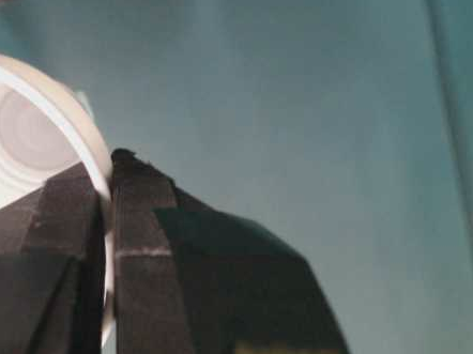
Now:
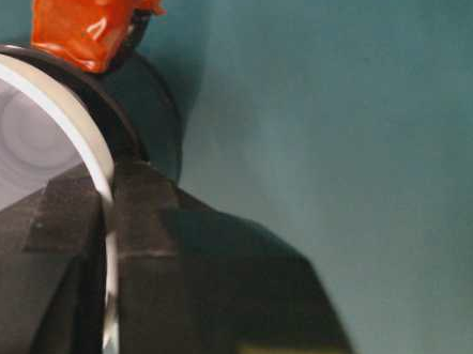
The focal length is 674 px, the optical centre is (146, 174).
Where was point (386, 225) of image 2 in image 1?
[291, 0]
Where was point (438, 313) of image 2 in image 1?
[343, 79]
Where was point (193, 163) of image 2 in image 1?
out of view
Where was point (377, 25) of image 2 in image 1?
out of view
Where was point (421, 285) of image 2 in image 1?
[326, 53]
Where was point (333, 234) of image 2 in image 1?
[248, 12]
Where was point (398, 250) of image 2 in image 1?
[303, 23]
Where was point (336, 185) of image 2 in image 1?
out of view
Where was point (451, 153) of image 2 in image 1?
out of view
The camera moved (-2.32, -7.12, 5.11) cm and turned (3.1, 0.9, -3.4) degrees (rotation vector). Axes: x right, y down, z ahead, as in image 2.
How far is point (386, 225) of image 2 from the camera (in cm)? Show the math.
In image 1: (291, 0)
Lens distortion: small
Without the rotation = (291, 0) rotated by (-3.1, -0.9, 3.4) degrees = (287, 47)
Shift in y = 47 - 225 = -178 px
Pixels from centre = 47 - 174 = -127 px
Depth = (focal length · move down - pixels from centre · move ahead) / shift = (674 · (-7.12) - (-127) · 5.11) / (-178) = (-4798.88 - (-648.97)) / (-178) = -4149.91 / (-178) = 23.3 cm
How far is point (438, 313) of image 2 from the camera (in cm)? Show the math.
In image 1: (343, 79)
Lens distortion: small
Without the rotation = (343, 79) rotated by (-3.1, -0.9, 3.4) degrees = (335, 128)
Shift in y = 128 - 313 = -185 px
Pixels from centre = 128 - 174 = -46 px
Depth = (focal length · move down - pixels from centre · move ahead) / shift = (674 · (-7.12) - (-46) · 5.11) / (-185) = (-4798.88 - (-235.06)) / (-185) = -4563.82 / (-185) = 24.7 cm
